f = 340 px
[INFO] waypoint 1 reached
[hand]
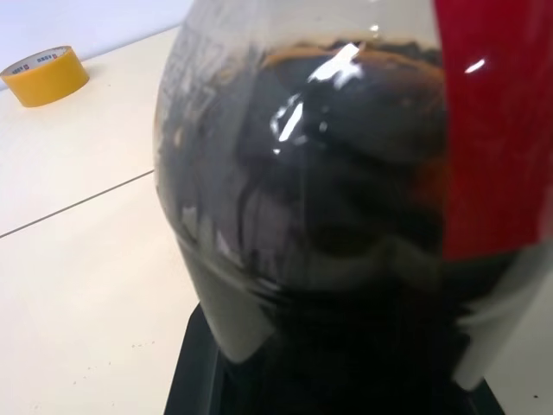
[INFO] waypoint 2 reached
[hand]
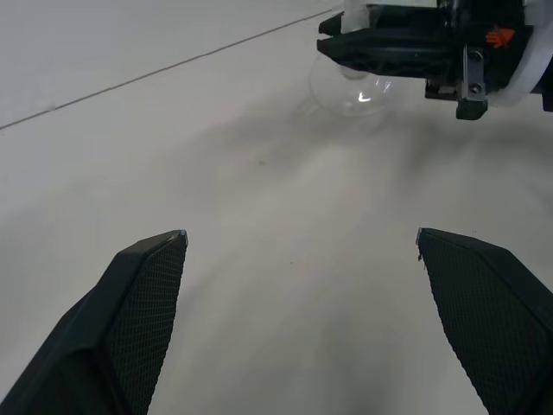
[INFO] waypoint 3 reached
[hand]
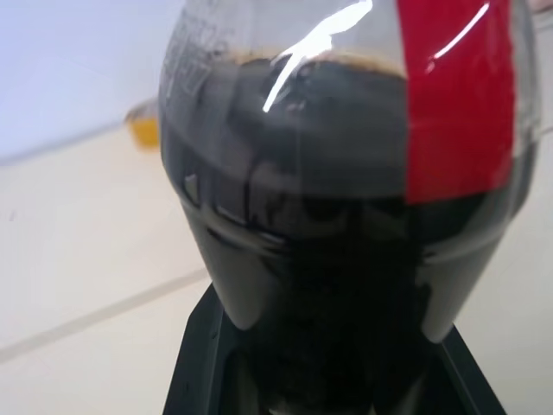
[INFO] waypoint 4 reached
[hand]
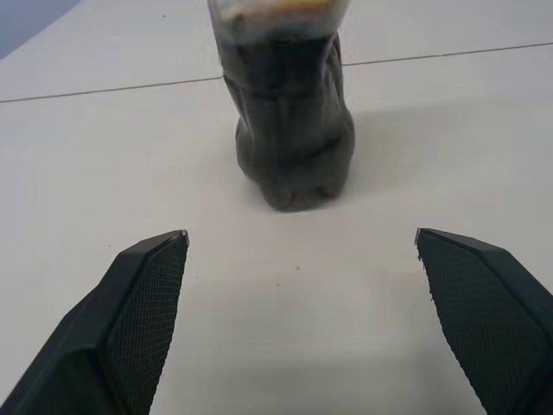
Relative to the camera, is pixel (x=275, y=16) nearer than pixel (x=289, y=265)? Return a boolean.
True

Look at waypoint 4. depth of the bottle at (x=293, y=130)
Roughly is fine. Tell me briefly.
The depth is 5 inches.

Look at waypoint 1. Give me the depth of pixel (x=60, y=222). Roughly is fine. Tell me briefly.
It's about 9 inches away.

